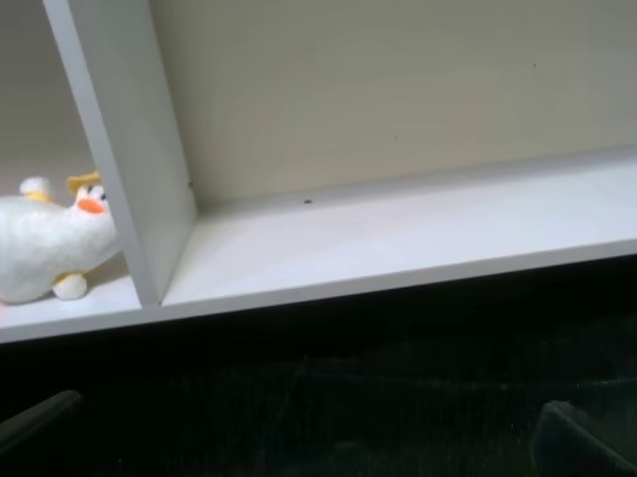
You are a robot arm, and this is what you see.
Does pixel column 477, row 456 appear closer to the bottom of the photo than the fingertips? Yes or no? Yes
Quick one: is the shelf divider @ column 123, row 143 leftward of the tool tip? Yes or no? Yes
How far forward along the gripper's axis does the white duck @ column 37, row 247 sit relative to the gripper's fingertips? 0.204 m
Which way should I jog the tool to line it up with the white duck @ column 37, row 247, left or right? Left
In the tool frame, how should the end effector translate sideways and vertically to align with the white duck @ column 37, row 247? 0.190 m to the left / 0.067 m down
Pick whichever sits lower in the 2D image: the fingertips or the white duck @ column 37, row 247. The fingertips
